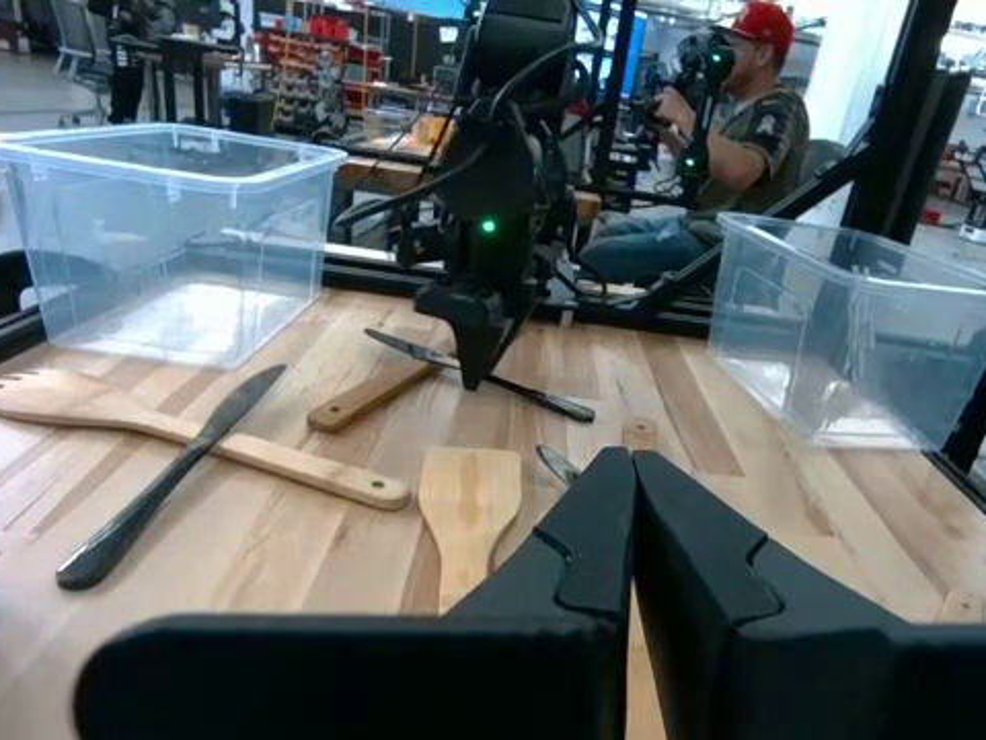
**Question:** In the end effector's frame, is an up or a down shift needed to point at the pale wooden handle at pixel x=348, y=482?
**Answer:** It's down.

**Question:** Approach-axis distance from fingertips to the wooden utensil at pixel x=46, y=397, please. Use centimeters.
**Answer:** About 26.4 centimeters along the axis.

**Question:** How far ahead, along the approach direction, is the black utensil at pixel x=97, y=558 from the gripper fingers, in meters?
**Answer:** About 0.143 meters.

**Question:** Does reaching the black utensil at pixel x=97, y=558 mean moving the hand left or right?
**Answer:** I'd say left.

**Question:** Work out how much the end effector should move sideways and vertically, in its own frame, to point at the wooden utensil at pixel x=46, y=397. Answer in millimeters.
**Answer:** Shift 321 millimeters to the left and 90 millimeters down.

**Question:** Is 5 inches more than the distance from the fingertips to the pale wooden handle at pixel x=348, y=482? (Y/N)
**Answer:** N

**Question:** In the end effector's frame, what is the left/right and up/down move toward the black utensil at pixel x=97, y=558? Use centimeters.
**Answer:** In the gripper's frame, pointing the fingers straight at the black utensil at pixel x=97, y=558 calls for a shift of 21.5 centimeters to the left and 11.6 centimeters down.

